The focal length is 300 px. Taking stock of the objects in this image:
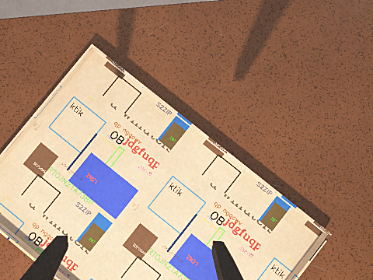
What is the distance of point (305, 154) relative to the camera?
0.287 meters

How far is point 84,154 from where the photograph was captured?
10.63 inches

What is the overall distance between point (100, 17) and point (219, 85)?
0.131m

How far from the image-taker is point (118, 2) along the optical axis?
1126 millimetres

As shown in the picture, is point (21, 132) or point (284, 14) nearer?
point (21, 132)

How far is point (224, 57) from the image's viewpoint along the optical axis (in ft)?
0.941

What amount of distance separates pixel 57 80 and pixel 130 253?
0.175 metres

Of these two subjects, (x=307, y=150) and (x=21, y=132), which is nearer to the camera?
(x=21, y=132)

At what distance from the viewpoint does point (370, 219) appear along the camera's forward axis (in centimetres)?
28.8

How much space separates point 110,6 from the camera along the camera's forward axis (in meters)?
1.122

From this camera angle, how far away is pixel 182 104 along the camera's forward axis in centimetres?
28.2

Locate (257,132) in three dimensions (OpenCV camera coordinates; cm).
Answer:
(6.6, -0.8, 28.5)

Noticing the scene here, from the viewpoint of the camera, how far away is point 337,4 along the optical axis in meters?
0.297

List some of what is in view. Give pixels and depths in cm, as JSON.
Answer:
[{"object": "tray", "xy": [136, 190], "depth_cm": 27.2}]

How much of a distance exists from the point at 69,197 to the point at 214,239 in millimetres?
138

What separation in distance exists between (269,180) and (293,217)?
4.0cm

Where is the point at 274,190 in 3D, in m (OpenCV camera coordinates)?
(0.078, 0.045, 0.271)
